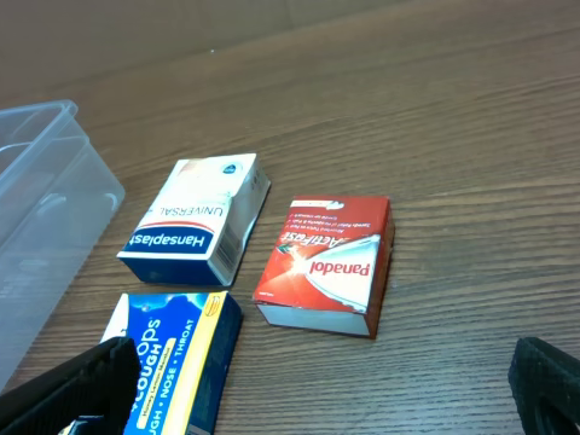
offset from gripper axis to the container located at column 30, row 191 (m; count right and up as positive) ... (-0.217, -0.033)
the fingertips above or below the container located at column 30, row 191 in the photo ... below
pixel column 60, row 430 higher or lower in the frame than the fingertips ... lower
